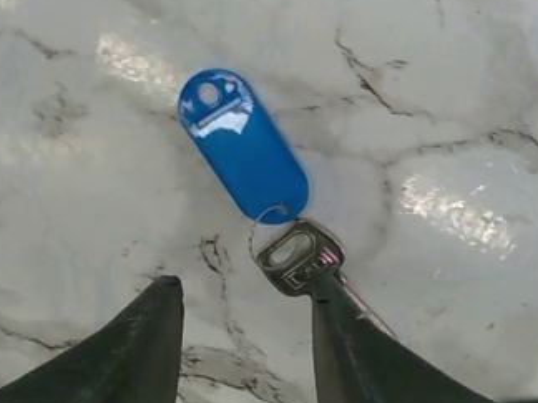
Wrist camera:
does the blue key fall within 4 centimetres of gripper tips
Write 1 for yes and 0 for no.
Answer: 0
